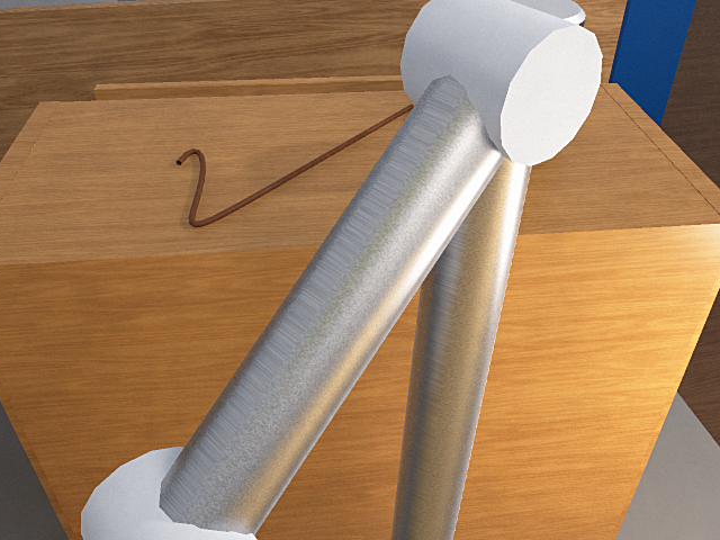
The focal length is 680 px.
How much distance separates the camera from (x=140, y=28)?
0.900 metres

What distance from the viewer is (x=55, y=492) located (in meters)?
0.570

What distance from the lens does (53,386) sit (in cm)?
49.6

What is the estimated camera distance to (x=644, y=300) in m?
0.499

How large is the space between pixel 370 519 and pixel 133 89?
48.1cm

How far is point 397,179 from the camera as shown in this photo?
0.267 m

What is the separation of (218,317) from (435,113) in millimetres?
256

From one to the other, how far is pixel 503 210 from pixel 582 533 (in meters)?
0.522

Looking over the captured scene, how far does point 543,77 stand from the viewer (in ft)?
0.847

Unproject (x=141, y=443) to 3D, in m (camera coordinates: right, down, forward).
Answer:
(-0.172, 0.137, 0.544)

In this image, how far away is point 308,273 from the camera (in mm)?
274

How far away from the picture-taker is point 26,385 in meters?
0.493

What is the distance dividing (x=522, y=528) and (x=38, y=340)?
48.4 cm

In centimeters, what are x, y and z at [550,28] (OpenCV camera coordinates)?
(7.1, -9.0, 25.0)

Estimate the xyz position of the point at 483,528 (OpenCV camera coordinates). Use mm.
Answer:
(123, 257, 671)

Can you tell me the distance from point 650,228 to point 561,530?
376mm

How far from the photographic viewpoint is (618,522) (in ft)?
2.290
